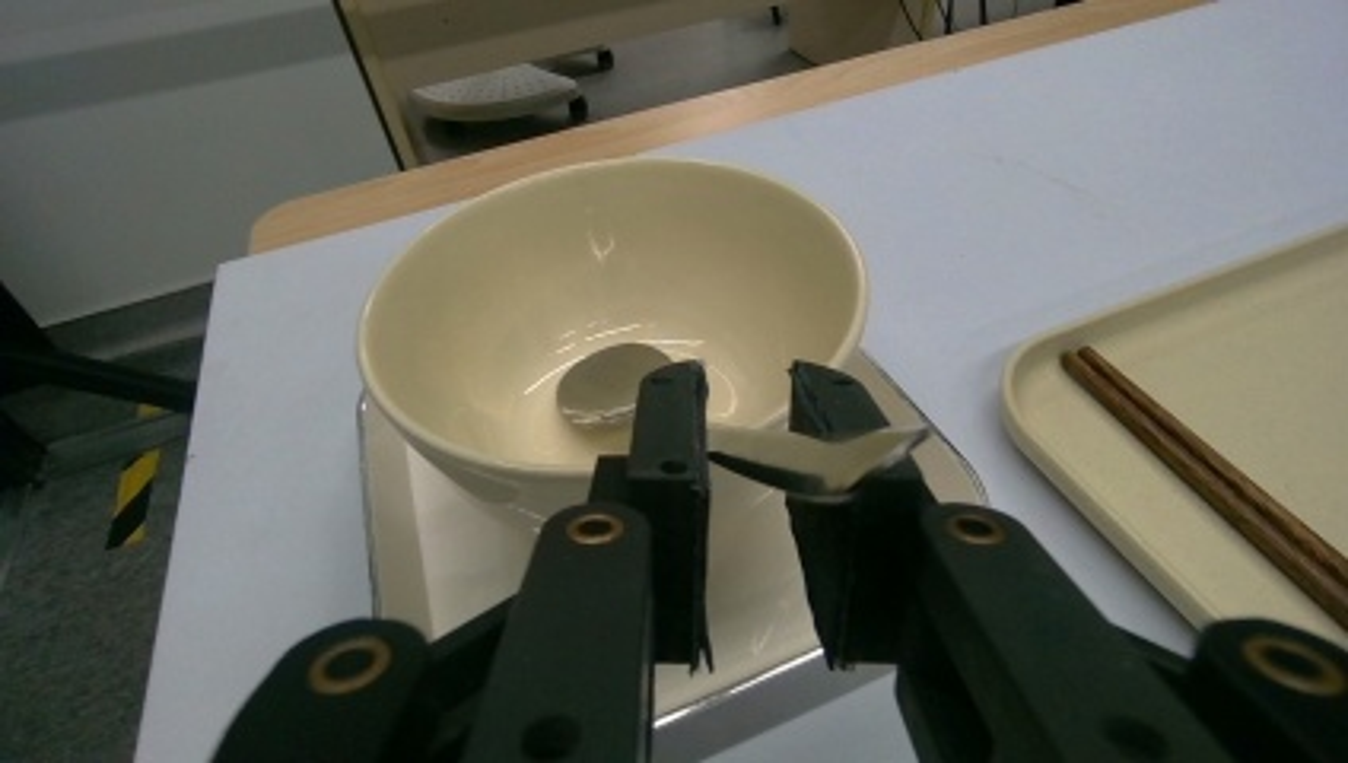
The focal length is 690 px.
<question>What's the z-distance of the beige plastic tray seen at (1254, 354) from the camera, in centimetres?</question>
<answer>21.9 centimeters</answer>
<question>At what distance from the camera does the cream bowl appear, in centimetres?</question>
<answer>19.9 centimeters</answer>
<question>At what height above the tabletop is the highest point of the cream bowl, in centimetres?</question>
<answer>6.8 centimeters</answer>
